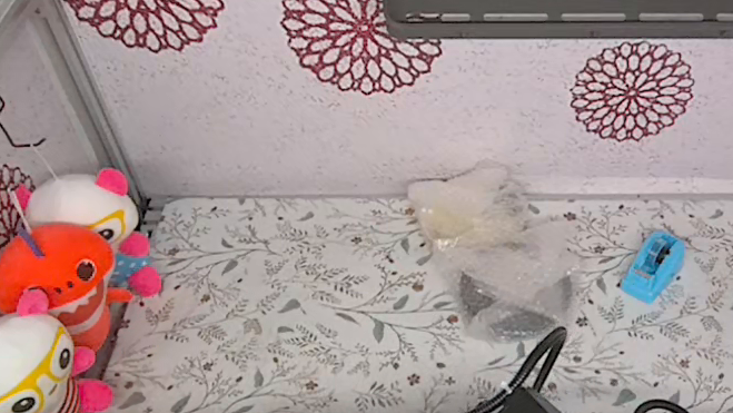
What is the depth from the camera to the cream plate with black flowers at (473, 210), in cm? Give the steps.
True size: about 15.5 cm
Opposite edges: (421, 223), (525, 198)
Apparent size = sqrt((525 - 421)^2 + (223 - 198)^2) = 107 px
Focal length: about 830 px
Depth = focal length * true size / apparent size = 830 * 15.5 / 107 = 120.2 cm
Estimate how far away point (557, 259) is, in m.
1.094
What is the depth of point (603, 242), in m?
1.195
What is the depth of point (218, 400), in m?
1.026
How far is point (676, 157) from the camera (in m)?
1.236
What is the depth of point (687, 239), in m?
1.199
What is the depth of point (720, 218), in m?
1.227
